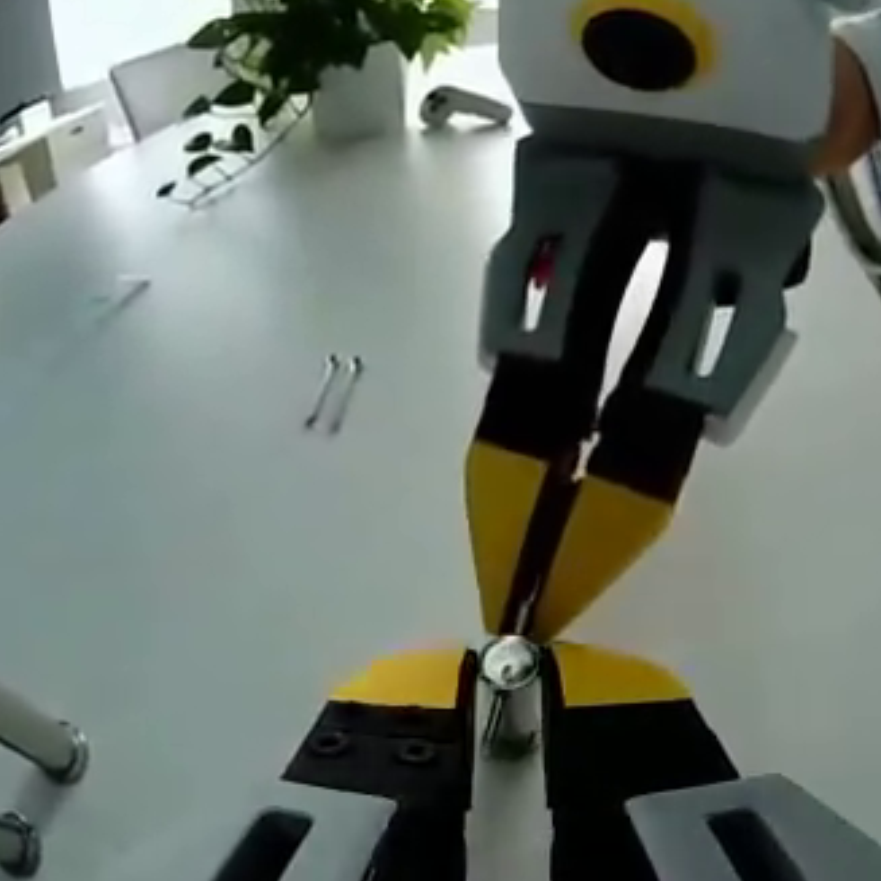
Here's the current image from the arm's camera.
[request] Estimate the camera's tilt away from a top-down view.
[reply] ~45°.
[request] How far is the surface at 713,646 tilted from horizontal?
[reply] ~0°.
